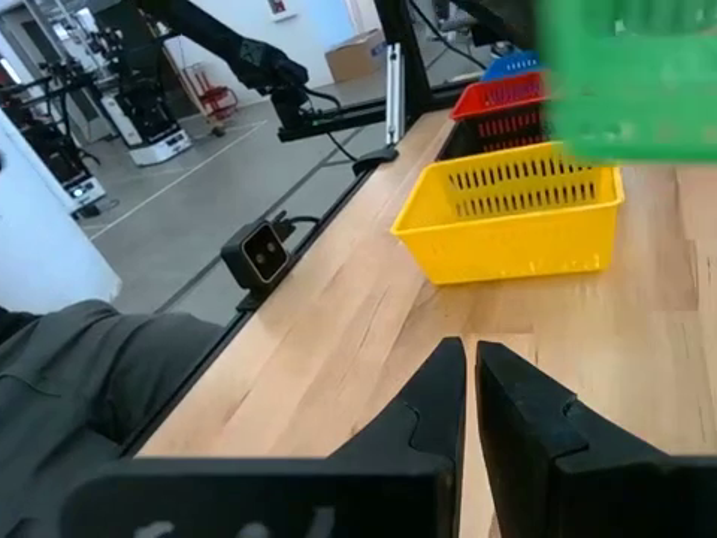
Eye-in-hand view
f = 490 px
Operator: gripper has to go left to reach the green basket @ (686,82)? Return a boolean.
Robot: False
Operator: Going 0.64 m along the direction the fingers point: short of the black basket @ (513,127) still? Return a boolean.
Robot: False
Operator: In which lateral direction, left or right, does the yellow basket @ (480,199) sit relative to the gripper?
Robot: Right
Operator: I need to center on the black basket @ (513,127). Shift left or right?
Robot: Right
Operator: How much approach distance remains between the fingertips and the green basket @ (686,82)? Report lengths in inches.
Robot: About 1.3 in
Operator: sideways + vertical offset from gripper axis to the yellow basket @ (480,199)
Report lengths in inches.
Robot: Right by 1.3 in, down by 1.2 in
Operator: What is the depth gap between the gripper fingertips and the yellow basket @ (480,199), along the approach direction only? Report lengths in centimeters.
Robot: About 31.5 cm
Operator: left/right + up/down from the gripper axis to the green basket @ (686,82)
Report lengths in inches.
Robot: Right by 2.1 in, up by 2.3 in
